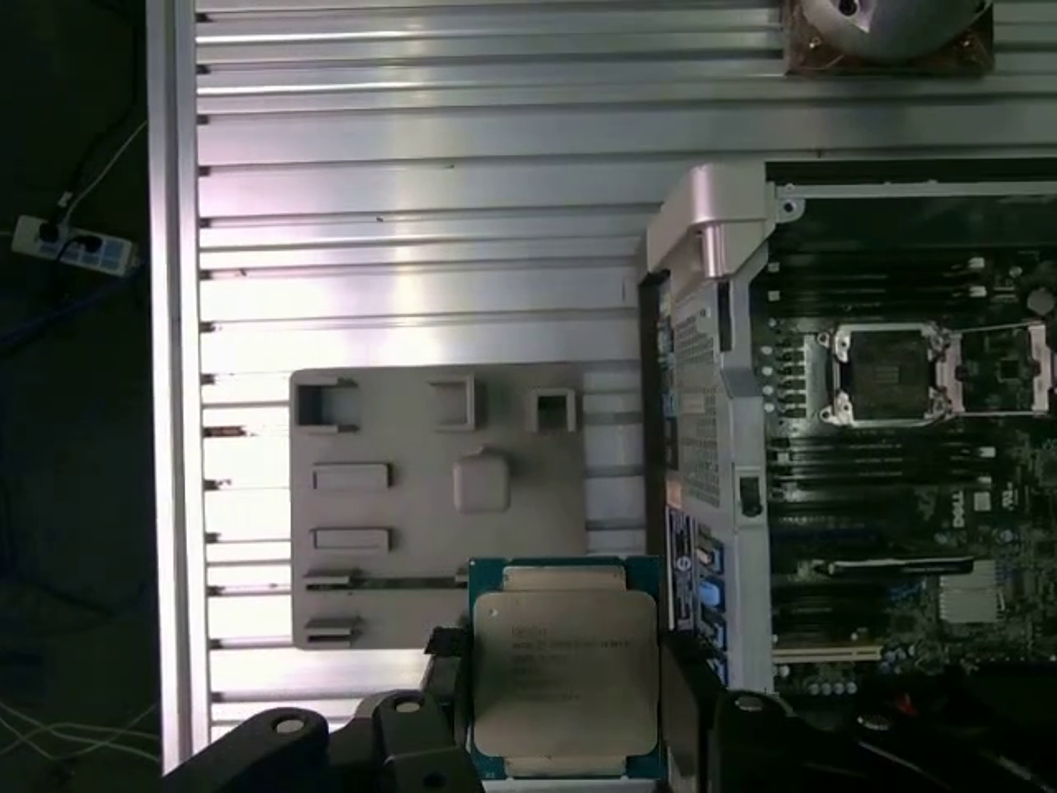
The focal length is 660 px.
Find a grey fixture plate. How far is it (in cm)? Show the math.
Pixel: (440, 496)
Edge pixels: (291, 510), (583, 504)
Size in the image = sqrt((583 - 291)^2 + (510 - 504)^2) = 292 px
Real size ≈ 21.6 cm
Distance from the camera = focal length * real size / size in the image = 660 * 21.6 / 292 = 48.8 cm
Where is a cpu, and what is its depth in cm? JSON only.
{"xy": [562, 671], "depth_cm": 14.5}
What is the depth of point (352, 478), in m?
0.47
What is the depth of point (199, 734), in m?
0.49
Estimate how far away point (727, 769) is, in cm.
9.5
